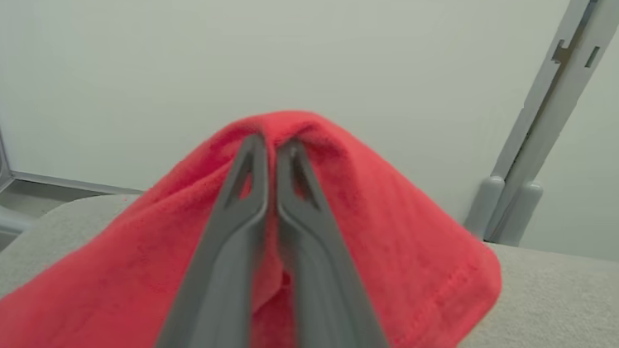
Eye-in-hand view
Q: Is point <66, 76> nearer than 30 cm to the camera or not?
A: no
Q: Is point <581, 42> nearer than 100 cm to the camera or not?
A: yes
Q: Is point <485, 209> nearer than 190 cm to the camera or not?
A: yes
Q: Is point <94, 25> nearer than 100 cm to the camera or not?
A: yes
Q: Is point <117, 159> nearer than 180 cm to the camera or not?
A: yes
